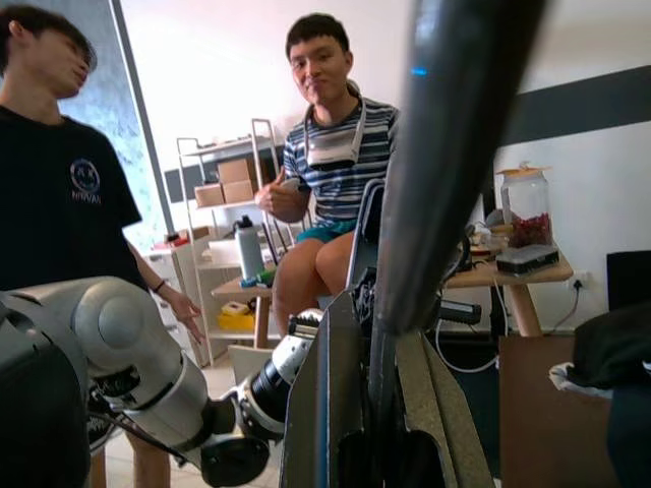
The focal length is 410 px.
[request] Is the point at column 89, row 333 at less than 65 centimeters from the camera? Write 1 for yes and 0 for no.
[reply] 1
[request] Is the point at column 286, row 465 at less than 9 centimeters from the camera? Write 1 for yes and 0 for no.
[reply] 1
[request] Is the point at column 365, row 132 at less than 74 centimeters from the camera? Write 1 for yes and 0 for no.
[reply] 0
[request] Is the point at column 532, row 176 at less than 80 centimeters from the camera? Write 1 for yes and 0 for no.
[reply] 0
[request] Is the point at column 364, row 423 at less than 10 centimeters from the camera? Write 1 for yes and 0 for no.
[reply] 1
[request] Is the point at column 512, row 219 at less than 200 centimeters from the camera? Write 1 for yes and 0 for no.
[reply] 1
